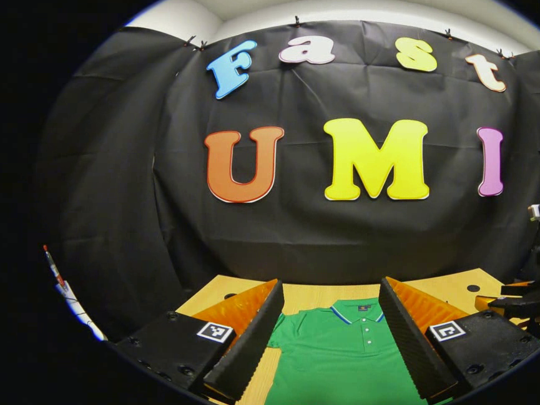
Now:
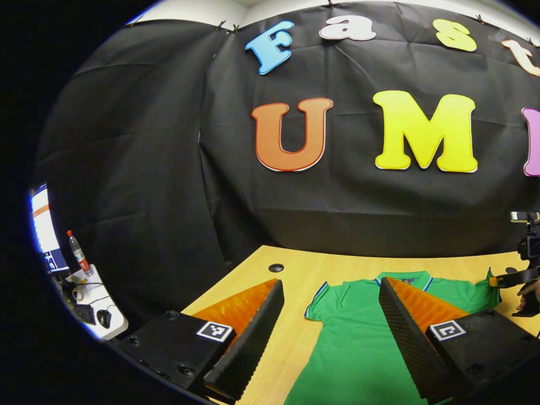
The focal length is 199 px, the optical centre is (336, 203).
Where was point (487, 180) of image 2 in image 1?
[440, 204]
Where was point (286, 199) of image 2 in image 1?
[237, 230]
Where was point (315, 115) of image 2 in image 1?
[266, 145]
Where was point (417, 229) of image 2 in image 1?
[370, 257]
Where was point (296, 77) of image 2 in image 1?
[251, 103]
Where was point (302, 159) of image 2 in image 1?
[252, 190]
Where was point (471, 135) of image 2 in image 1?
[423, 161]
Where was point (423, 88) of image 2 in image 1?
[375, 114]
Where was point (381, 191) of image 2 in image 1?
[332, 222]
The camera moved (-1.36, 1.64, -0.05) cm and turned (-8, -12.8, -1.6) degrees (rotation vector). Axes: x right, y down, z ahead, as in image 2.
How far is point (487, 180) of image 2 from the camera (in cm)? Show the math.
Same point in image 1: (440, 204)
Lens distortion: too large to triangulate
Estimated depth ≈ 37.9 cm
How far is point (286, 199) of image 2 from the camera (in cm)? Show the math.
Same point in image 1: (237, 230)
Lens distortion: too large to triangulate
Estimated depth ≈ 49.5 cm
